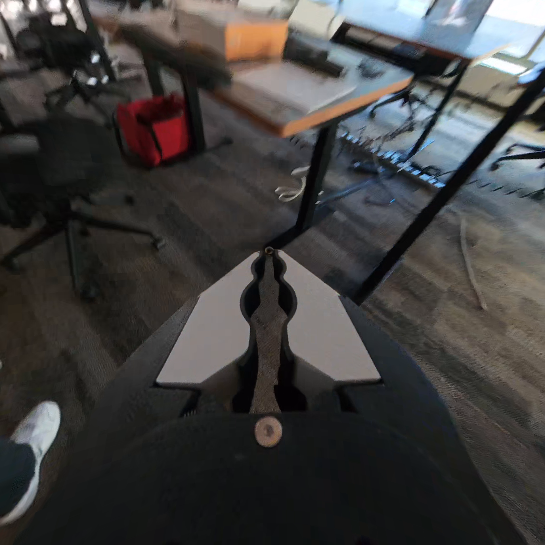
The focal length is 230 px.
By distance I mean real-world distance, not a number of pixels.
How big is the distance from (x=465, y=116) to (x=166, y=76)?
326.9 centimetres

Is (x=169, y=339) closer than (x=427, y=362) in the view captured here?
Yes

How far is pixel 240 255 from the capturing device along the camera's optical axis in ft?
4.074

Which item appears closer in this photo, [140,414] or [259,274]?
[140,414]

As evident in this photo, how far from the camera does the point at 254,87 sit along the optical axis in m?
0.716

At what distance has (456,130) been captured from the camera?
2.264m

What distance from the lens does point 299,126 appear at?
0.647 meters

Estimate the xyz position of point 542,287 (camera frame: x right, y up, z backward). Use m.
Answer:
(1.500, -0.081, -1.273)

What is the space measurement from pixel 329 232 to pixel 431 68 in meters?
1.158

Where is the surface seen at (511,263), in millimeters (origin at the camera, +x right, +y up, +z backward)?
(1415, 51, -1351)

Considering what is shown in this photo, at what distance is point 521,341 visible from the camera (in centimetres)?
108.5

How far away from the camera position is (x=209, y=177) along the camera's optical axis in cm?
158.6

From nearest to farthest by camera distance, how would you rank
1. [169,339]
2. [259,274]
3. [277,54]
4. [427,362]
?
[169,339], [259,274], [277,54], [427,362]

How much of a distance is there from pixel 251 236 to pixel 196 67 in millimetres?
752

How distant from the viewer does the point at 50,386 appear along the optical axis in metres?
0.852

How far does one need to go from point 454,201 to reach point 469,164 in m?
1.284

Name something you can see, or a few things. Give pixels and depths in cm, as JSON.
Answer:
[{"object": "red bag", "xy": [153, 128], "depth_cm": 139.7}, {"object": "wooden desk", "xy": [330, 116], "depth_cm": 71.5}, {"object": "dark carpet", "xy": [182, 224], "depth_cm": 133.2}, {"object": "office chair", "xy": [59, 188], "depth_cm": 76.3}]

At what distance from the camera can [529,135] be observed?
91.00 inches
